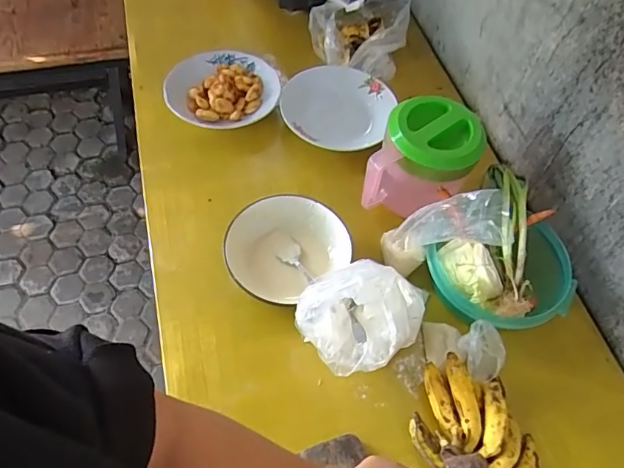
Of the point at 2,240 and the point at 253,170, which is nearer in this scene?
the point at 253,170

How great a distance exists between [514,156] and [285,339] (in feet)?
1.67

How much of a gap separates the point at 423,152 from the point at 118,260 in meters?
1.21

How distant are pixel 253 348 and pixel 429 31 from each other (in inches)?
30.44

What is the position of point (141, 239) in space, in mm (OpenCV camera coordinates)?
(-547, 18, 1592)

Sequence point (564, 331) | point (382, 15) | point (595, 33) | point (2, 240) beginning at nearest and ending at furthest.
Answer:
1. point (595, 33)
2. point (564, 331)
3. point (382, 15)
4. point (2, 240)

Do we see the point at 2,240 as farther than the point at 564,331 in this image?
Yes

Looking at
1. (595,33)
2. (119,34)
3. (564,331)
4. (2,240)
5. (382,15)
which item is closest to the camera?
(595,33)

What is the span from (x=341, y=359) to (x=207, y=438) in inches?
9.70

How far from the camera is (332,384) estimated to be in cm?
63.7

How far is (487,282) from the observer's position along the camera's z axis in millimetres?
636

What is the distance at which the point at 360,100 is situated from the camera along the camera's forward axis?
0.89m

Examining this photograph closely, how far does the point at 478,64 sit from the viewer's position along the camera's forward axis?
0.91 metres

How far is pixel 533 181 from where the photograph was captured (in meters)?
0.82

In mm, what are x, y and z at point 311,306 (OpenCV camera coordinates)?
(0, 86, 588)

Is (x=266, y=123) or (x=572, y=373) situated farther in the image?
(x=266, y=123)

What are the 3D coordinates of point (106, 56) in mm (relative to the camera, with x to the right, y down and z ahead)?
(-565, -489, 1363)

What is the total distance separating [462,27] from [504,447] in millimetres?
733

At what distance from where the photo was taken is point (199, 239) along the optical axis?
29.34 inches

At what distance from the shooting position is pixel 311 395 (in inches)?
24.70

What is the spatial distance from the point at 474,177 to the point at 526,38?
0.23 m

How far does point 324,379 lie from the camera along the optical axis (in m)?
0.64

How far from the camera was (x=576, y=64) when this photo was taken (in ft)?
2.23
